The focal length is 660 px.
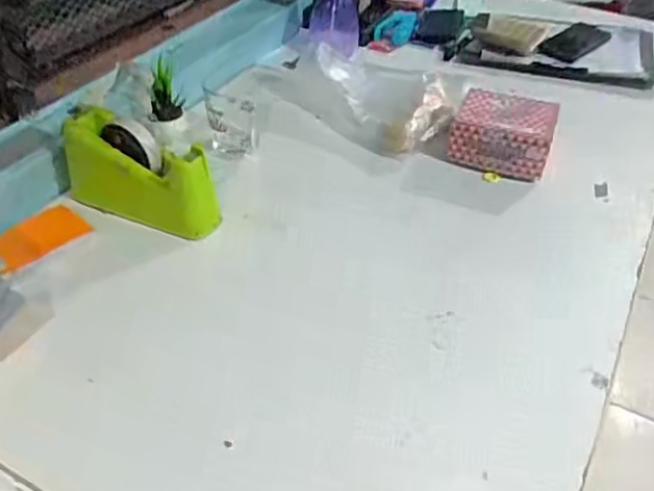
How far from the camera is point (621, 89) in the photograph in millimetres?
1104

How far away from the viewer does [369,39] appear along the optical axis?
116.1 centimetres

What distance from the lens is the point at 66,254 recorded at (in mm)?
758

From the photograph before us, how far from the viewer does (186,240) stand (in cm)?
80.1

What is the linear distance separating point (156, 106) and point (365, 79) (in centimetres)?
31.0

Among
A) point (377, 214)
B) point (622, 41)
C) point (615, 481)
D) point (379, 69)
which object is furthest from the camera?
point (615, 481)

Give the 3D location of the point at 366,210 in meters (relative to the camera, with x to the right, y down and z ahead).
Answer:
(0.053, -0.047, 0.888)

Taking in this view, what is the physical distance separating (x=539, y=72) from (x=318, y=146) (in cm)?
44.2

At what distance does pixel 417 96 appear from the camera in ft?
3.199

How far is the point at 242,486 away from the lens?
34.09 inches

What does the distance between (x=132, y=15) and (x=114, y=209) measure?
1.214 feet

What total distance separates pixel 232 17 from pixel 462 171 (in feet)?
1.434

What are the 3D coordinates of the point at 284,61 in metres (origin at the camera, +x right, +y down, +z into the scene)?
(-0.071, -0.308, 1.099)

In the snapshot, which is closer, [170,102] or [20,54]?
[20,54]

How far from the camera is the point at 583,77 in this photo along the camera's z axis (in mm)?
1112

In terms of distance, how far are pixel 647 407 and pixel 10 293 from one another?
134.7 centimetres

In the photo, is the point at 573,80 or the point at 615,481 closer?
the point at 573,80

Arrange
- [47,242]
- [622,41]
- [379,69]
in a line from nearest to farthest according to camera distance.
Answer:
[47,242] < [379,69] < [622,41]

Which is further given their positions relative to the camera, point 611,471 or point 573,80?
point 611,471

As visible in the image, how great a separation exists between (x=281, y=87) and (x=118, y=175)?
37.8cm

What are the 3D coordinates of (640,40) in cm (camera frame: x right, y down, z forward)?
(57.0, -37.4, 119.0)

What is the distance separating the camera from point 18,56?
759mm

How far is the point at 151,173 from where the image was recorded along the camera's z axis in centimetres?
75.5
